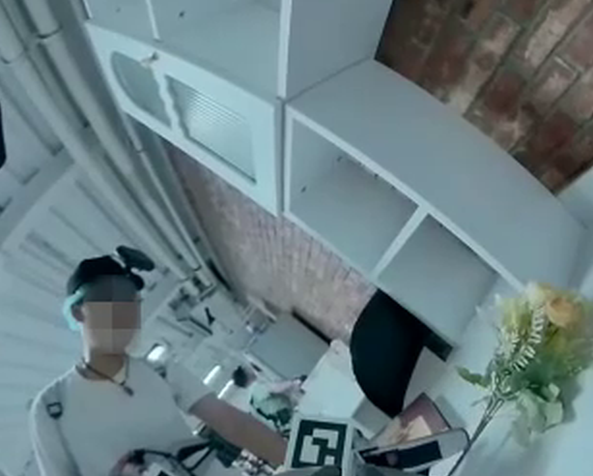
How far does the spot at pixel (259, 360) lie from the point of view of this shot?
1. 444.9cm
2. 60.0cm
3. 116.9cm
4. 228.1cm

4. 228.1cm

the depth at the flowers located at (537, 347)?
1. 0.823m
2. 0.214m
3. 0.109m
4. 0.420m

2. 0.214m

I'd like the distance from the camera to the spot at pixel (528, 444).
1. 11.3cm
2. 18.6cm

2. 18.6cm

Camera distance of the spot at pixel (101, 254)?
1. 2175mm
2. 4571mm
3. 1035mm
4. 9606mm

1. 2175mm

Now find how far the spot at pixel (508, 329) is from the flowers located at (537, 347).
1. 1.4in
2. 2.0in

1. 1.4in

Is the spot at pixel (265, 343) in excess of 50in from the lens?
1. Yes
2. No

1. Yes

